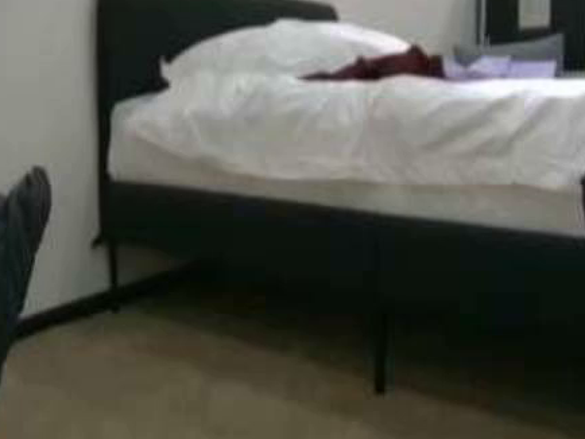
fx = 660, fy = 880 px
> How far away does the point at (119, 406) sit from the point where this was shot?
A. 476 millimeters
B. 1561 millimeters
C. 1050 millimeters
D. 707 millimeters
B
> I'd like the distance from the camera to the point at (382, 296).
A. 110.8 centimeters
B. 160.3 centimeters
B
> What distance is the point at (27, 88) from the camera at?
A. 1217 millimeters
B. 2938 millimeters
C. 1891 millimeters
C
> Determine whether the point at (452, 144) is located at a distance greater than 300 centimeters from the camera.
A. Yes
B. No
B
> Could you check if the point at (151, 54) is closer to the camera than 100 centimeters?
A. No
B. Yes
A
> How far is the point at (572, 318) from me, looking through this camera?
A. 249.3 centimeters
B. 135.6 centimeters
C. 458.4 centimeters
B
